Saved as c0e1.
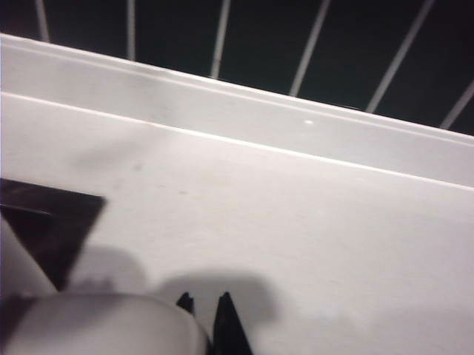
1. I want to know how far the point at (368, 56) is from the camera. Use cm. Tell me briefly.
Approximately 29.0 cm.
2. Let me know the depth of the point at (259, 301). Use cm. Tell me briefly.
22.5 cm, roughly.
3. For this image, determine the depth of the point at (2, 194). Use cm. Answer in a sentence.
Its depth is about 23.9 cm.
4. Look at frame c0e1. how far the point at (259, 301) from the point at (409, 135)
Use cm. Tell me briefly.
roughly 21.8 cm
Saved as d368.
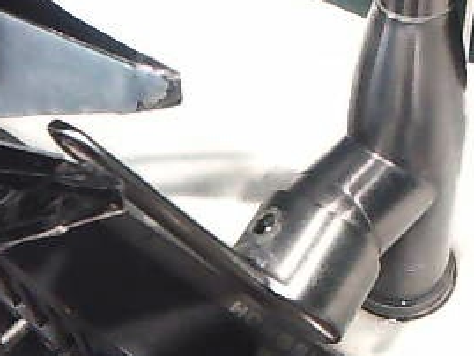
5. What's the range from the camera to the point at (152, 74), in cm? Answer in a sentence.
The point at (152, 74) sits about 22.2 cm away.
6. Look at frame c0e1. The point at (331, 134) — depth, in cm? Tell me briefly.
Roughly 33.1 cm from the viewpoint.
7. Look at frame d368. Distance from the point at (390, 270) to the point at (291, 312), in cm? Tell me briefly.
About 7.5 cm apart.
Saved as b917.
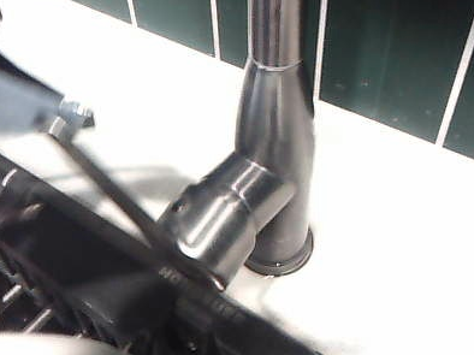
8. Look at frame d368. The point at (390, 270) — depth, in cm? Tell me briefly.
About 30.4 cm from the camera.
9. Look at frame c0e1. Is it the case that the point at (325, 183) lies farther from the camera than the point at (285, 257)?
yes
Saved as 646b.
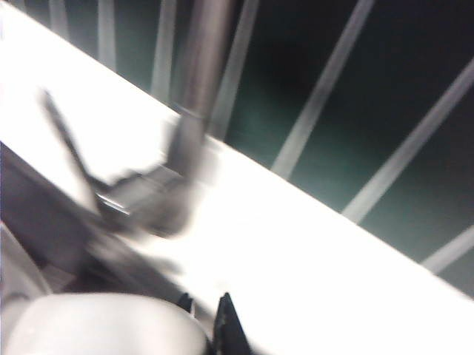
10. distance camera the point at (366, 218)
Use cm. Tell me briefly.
Depth: 29.5 cm.
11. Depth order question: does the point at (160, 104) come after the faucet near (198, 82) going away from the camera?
yes
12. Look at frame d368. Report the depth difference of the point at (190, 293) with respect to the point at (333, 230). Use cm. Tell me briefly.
Around 8.7 cm, I think.
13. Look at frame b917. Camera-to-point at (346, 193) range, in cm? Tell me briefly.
Close to 36.5 cm.
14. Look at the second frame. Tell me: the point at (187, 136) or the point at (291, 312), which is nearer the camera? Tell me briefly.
the point at (291, 312)
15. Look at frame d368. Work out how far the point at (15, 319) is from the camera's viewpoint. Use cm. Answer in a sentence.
It's 41.9 cm away.
